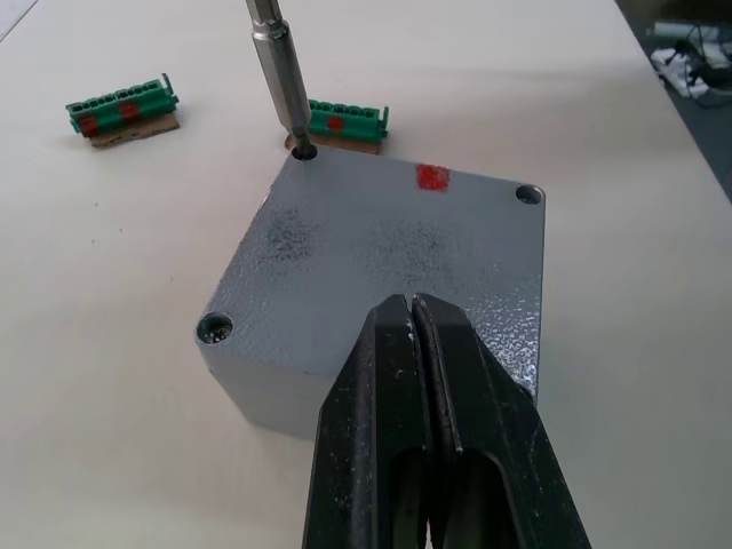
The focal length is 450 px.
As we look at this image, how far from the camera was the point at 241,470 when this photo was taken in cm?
12.1

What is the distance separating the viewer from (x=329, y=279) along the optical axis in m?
0.10

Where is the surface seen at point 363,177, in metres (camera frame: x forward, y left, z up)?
(0.122, 0.001, 0.025)

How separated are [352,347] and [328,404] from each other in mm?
20

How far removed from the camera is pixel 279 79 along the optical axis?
0.360ft

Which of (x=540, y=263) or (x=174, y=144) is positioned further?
(x=174, y=144)

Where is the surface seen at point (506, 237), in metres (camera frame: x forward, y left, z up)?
(0.111, -0.034, 0.009)

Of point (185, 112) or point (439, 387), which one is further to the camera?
point (185, 112)

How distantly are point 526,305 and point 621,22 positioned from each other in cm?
27.0

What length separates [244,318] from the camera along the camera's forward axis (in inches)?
3.74

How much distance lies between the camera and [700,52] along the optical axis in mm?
1333

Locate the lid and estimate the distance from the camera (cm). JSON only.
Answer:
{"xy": [378, 253], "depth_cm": 10.7}

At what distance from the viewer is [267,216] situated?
0.11 m

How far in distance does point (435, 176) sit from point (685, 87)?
59.31 inches

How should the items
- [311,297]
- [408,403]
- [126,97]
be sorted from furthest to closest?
1. [126,97]
2. [311,297]
3. [408,403]

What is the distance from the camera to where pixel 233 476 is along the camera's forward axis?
120mm

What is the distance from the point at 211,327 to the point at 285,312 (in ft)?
0.06

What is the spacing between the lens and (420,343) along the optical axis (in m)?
0.09
